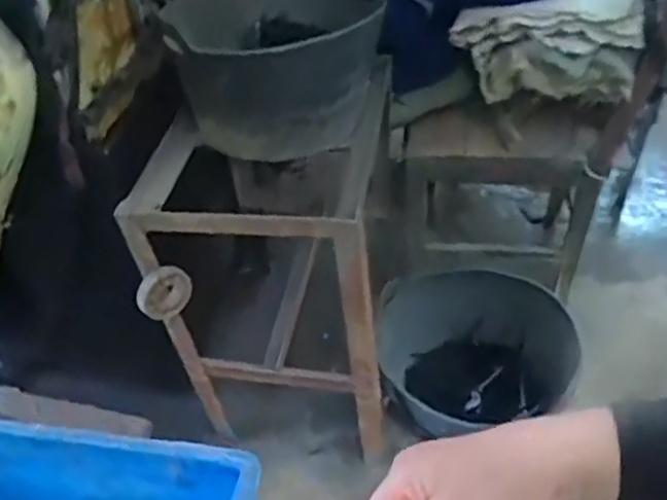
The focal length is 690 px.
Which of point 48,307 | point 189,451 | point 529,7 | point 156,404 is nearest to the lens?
point 189,451

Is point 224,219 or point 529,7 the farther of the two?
point 529,7

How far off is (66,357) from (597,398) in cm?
117.5

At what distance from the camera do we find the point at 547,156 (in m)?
1.353

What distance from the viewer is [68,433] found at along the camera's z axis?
0.570 meters

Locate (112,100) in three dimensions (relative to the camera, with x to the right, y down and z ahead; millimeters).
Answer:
(-362, -246, 1126)

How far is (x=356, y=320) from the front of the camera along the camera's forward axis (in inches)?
44.70

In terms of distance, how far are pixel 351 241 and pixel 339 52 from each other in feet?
0.955

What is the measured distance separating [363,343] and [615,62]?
693 millimetres

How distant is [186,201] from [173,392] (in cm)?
43.8

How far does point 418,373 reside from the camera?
1.550 metres

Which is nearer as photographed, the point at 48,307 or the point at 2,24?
the point at 2,24

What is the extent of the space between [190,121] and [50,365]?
2.378 feet

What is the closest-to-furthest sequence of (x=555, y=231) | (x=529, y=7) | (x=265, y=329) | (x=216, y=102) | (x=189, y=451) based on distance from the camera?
(x=189, y=451) < (x=216, y=102) < (x=529, y=7) < (x=265, y=329) < (x=555, y=231)

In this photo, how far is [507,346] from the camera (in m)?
1.502

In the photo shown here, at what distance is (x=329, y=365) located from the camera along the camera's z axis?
5.360 ft

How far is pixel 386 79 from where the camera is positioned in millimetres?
1423

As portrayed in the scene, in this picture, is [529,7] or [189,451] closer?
[189,451]

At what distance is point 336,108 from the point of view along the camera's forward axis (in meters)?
1.148

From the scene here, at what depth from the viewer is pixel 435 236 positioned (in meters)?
1.860

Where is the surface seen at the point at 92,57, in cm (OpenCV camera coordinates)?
(-39.2, -31.3, 111.5)

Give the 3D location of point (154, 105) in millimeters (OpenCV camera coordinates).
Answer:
(-299, -242, 1149)

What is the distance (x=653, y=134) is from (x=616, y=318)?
986 mm
